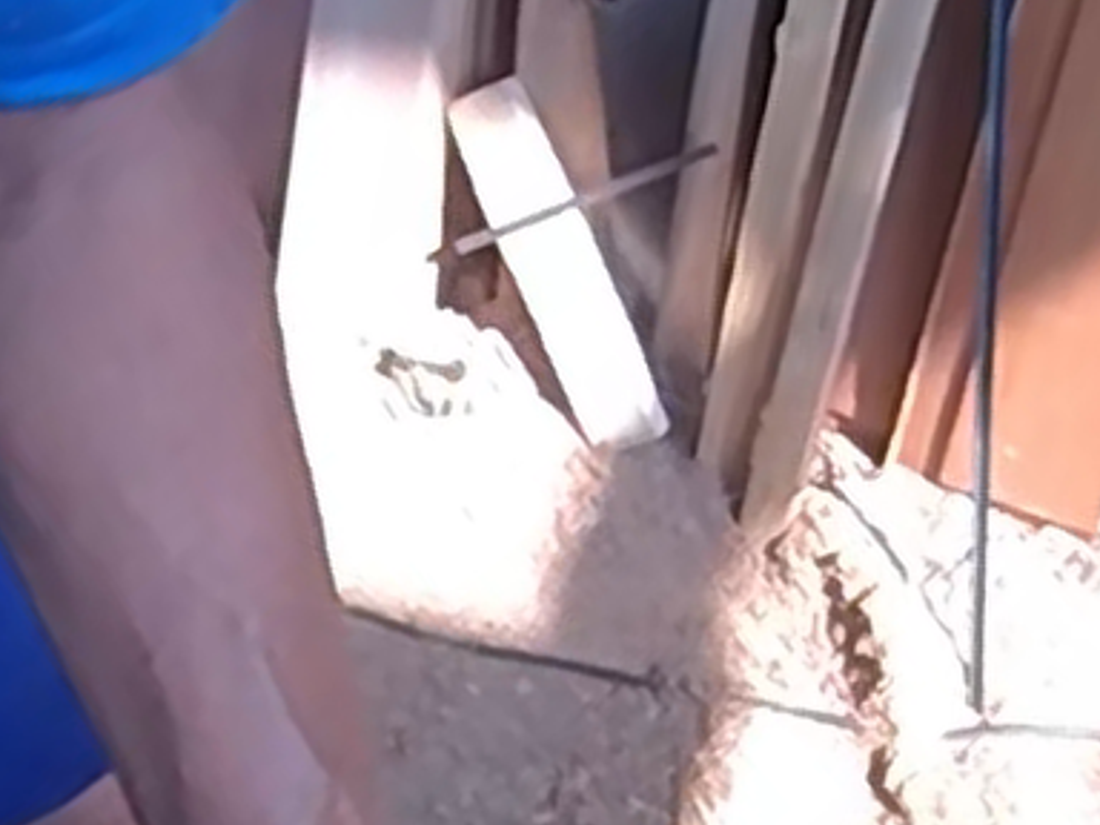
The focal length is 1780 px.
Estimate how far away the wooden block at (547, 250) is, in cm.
152.8
